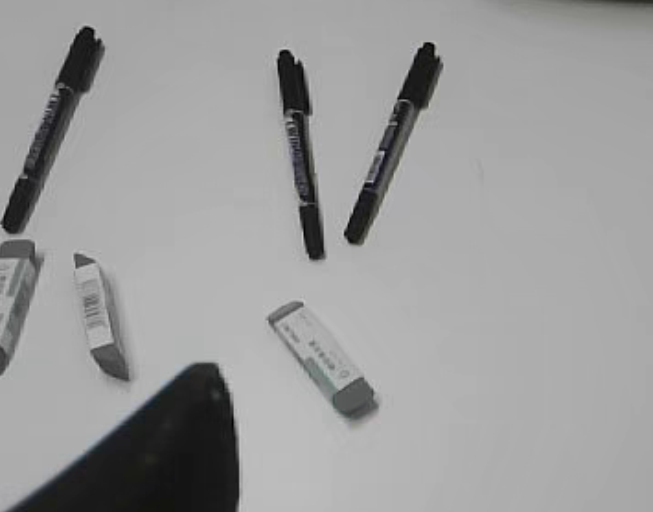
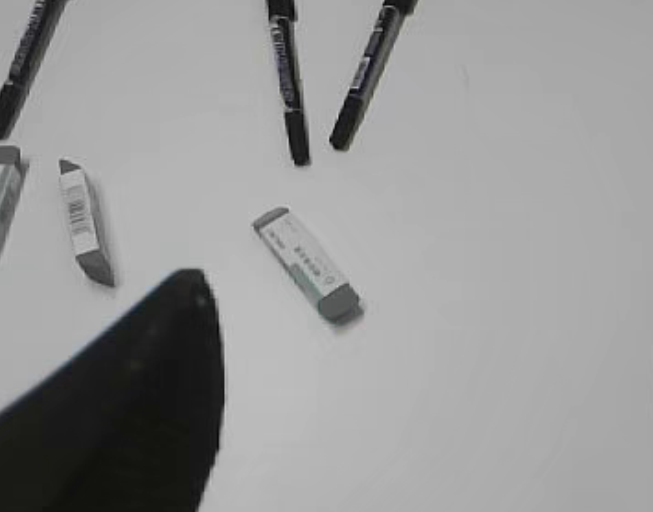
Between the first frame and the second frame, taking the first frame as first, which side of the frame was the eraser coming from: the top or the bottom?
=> the bottom
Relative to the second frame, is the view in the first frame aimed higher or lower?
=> higher
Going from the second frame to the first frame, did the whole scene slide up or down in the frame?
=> down
